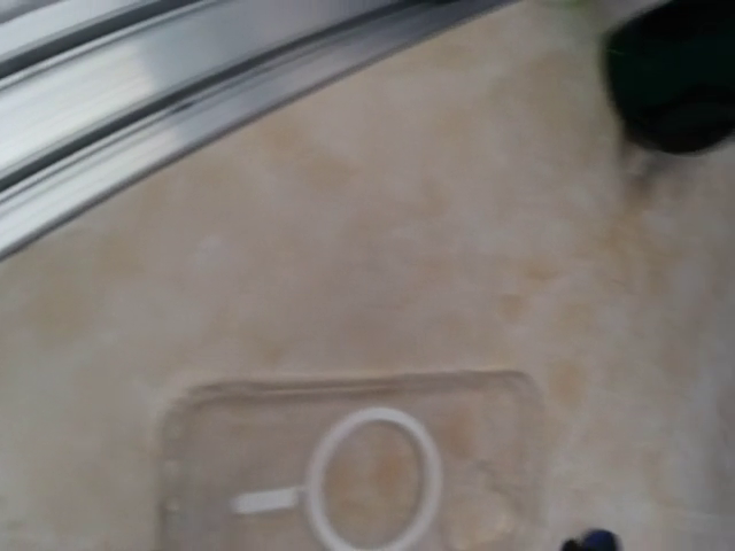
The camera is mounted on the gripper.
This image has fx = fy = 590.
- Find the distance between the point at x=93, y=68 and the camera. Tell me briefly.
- About 0.158 m from the camera.
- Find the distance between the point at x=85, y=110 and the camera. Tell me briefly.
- About 0.156 m from the camera.
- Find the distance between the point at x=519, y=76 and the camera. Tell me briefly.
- About 0.269 m from the camera.
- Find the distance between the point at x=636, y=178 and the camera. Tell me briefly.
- About 0.323 m from the camera.
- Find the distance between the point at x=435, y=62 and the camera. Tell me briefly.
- About 0.237 m from the camera.
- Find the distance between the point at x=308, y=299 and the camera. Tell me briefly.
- About 0.191 m from the camera.
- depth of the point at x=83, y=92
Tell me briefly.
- Maybe 0.156 m.
